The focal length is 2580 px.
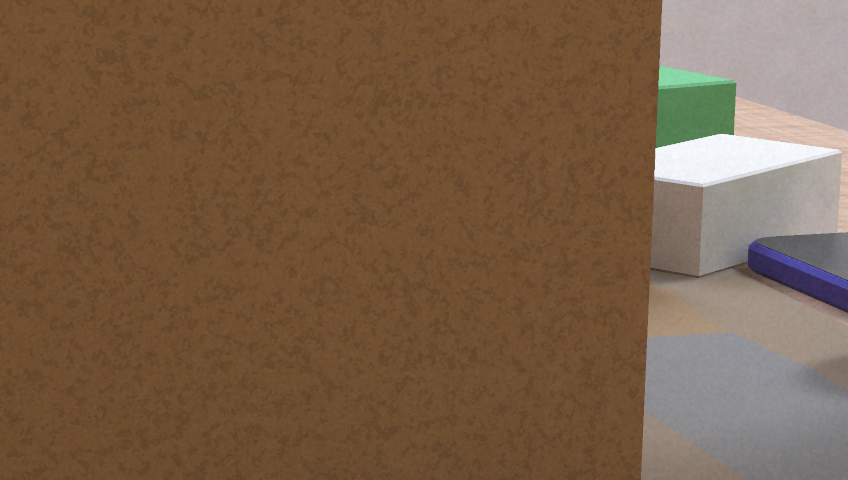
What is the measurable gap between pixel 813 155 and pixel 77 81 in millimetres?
394

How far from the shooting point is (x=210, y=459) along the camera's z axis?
403 millimetres

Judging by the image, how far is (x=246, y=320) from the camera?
0.40 metres

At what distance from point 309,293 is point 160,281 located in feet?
0.08

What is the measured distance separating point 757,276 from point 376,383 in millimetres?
314

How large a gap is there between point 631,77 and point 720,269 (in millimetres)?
304

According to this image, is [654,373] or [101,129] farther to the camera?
[654,373]

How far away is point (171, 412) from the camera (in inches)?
15.72

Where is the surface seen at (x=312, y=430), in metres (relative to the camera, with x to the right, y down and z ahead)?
(-0.018, 0.030, 0.406)

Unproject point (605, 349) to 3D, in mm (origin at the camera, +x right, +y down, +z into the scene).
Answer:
(29, 18, 417)

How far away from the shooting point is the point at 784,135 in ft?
3.10

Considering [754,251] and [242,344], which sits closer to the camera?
[242,344]

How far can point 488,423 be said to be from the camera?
16.31 inches

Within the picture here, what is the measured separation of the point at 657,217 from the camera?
2.309 feet

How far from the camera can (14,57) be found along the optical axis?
1.252ft

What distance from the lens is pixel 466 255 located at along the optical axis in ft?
1.34

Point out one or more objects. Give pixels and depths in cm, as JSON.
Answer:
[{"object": "box", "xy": [737, 199], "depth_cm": 70.9}]

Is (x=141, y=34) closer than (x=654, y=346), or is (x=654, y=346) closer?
(x=141, y=34)
